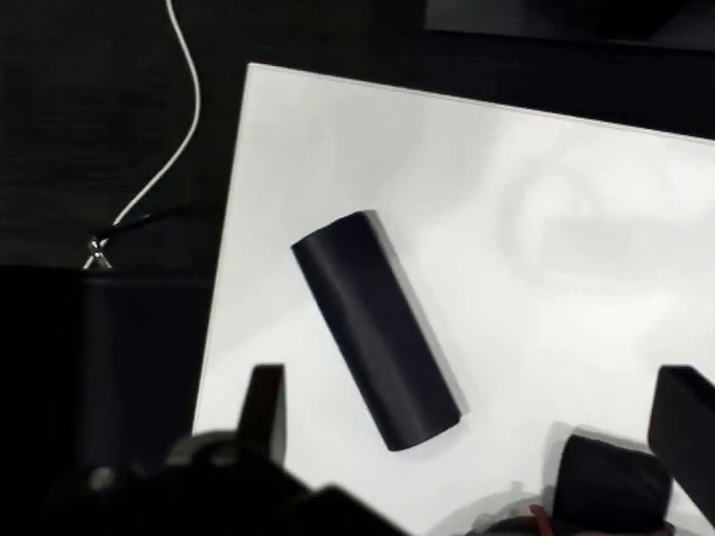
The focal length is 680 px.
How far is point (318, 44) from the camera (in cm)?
118.0
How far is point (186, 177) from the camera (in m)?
1.26
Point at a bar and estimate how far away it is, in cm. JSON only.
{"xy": [379, 333], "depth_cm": 47.8}
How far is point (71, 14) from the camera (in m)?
1.26
